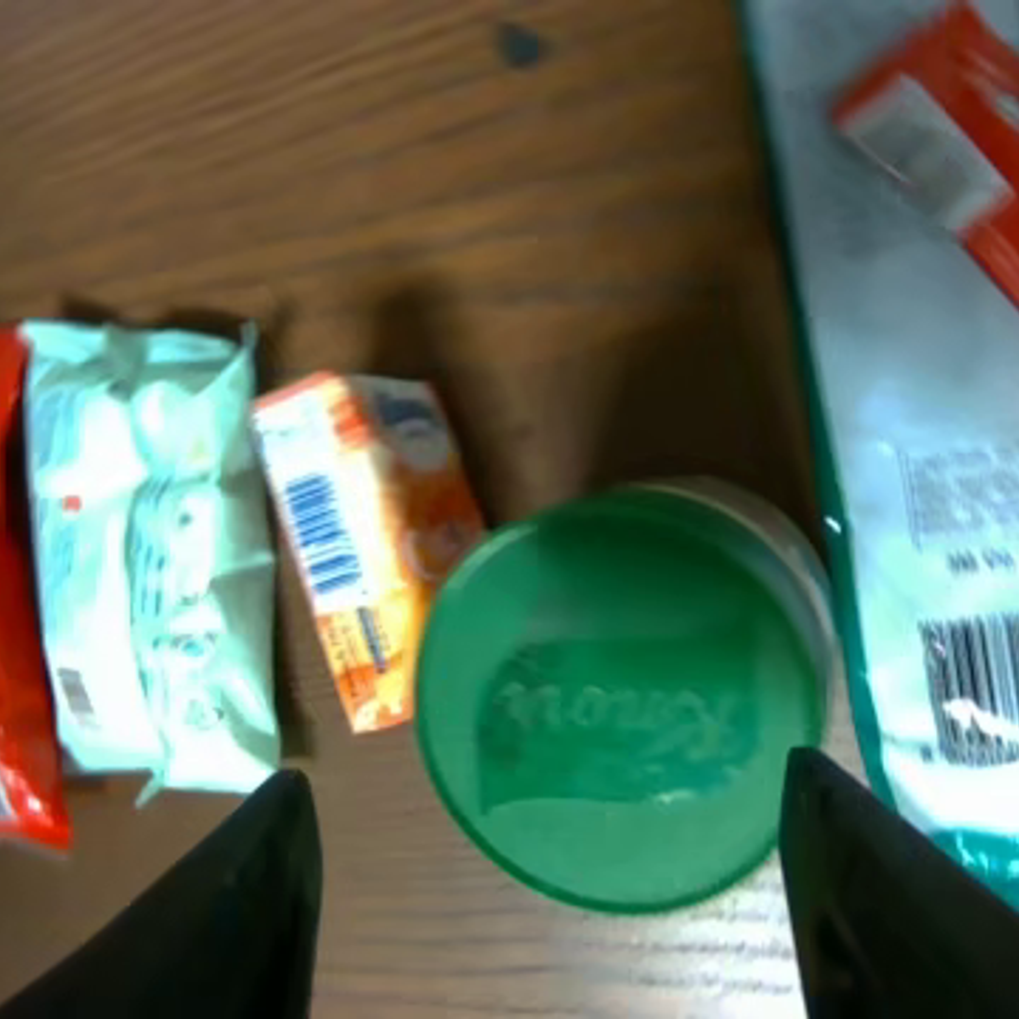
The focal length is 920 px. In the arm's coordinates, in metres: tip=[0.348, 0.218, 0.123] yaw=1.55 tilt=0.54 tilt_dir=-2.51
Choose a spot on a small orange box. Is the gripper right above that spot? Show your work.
Small orange box: pixel (358, 448)
Going straight down, the gripper lands at: (636, 728)
Error right in the image ~ -0.066 m
Error up in the image ~ 0.045 m
Image right, in the arm's axes = (cos(yaw), sin(yaw)) = (cos(1.55), sin(1.55)) = (0.021, 1.000)
Image up, in the arm's axes = (-sin(yaw), cos(yaw)) = (-1.000, 0.021)
Move = error right * image right + error up * image up = -0.066 * (0.021, 1.000) + 0.045 * (-1.000, 0.021) = (-0.046, -0.065) m
New position = tip + move = (0.348, 0.218) + (-0.046, -0.065) = (0.302, 0.153) m
Distance to move = sqrt((-0.046)**2 + (-0.065)**2) = 0.080 m
Lined up (within 0.02 m)? 0.080 >= 0.02, so no
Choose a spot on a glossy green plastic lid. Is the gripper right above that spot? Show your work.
Glossy green plastic lid: pixel (624, 669)
Going straight down, the gripper lands at: (636, 728)
Error right in the image ~ -0.002 m
Error up in the image ~ 0.009 m
Image right, in the arm's axes = (cos(yaw), sin(yaw)) = (cos(1.55), sin(1.55)) = (0.021, 1.000)
Image up, in the arm's axes = (-sin(yaw), cos(yaw)) = (-1.000, 0.021)
Move = error right * image right + error up * image up = -0.002 * (0.021, 1.000) + 0.009 * (-1.000, 0.021) = (-0.009, -0.002) m
New position = tip + move = (0.348, 0.218) + (-0.009, -0.002) = (0.339, 0.216) m
Distance to move = sqrt((-0.009)**2 + (-0.002)**2) = 0.009 m
Lined up (within 0.02 m)? 0.009 < 0.02, so yes
